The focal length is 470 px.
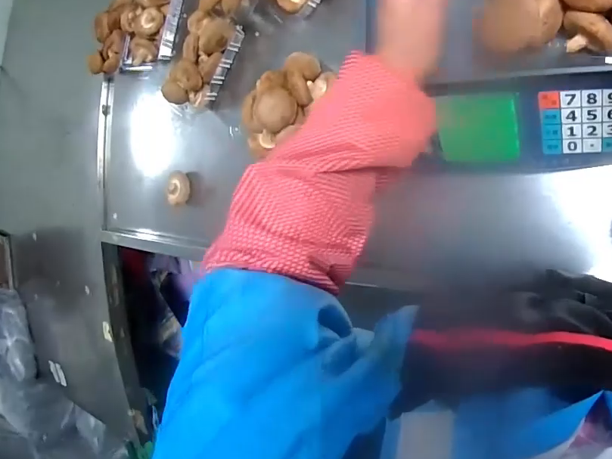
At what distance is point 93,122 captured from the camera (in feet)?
2.928

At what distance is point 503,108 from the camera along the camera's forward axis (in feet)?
1.413

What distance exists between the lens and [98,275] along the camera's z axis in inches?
36.78

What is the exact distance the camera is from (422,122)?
349mm

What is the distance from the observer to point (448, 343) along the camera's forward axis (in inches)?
9.95
